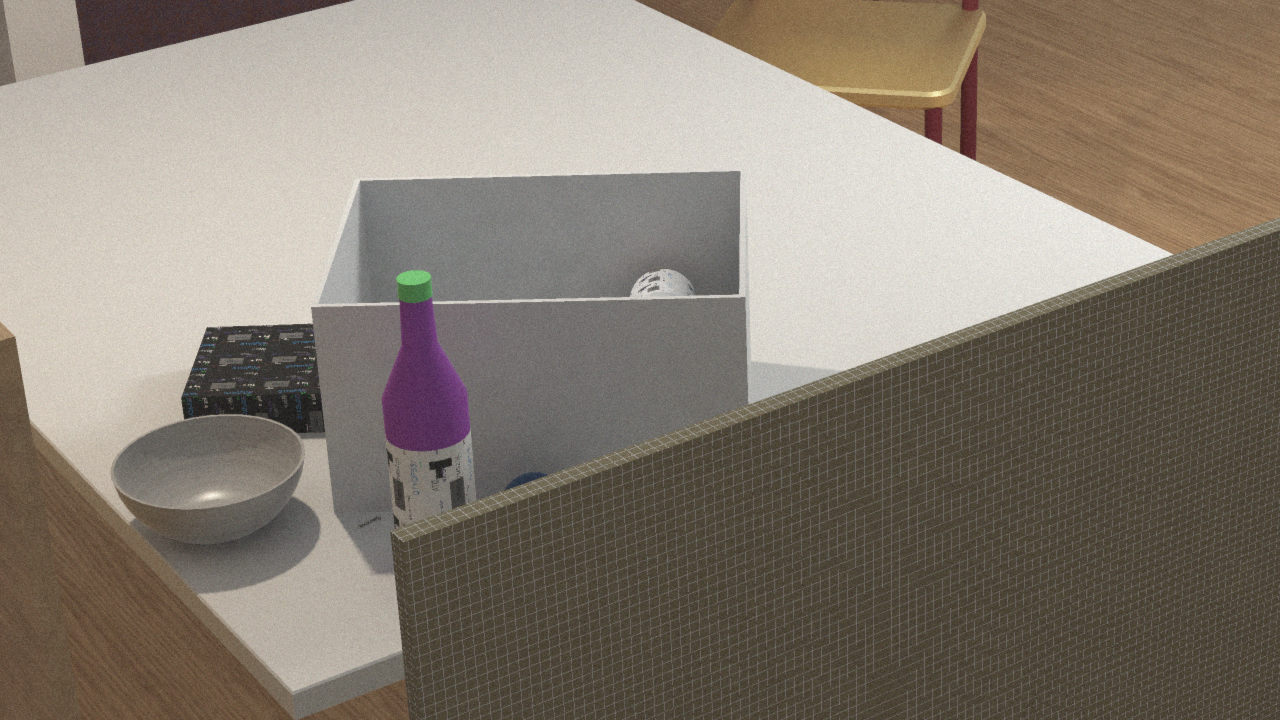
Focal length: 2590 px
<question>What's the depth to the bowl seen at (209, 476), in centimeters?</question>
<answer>The depth is 252 centimeters.</answer>
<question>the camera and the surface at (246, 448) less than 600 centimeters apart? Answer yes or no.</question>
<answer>Yes</answer>
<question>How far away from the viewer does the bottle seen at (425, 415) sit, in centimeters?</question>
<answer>I'd estimate 226 centimeters.</answer>
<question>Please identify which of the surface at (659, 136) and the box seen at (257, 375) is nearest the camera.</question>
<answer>The box seen at (257, 375) is closer.</answer>
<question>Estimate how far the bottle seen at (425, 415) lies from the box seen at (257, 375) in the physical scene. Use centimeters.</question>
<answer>44 centimeters</answer>
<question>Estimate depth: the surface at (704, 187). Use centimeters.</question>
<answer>Close to 263 centimeters.</answer>
